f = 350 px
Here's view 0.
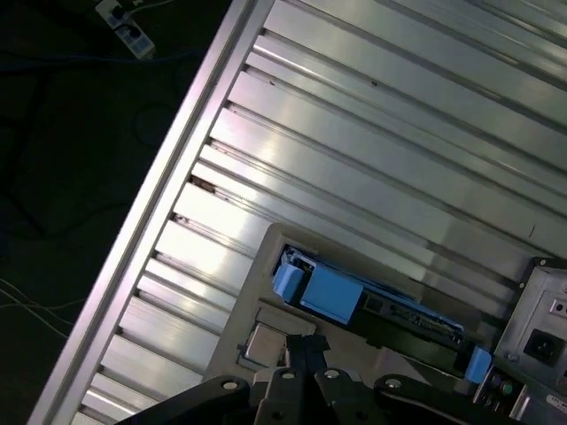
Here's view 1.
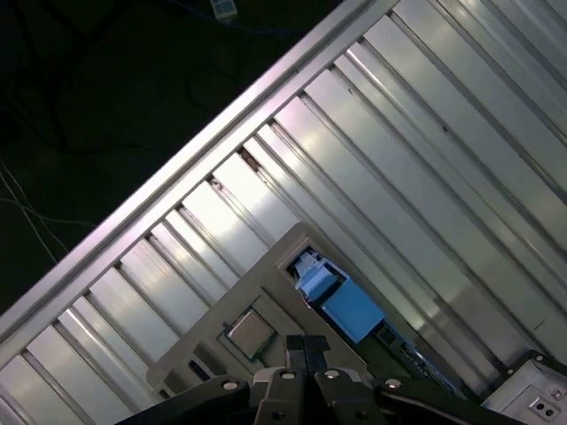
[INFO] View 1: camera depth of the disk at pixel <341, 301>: 17.6 cm
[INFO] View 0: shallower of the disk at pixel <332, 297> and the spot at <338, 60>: the disk at pixel <332, 297>
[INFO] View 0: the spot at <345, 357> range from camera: 32.3 cm
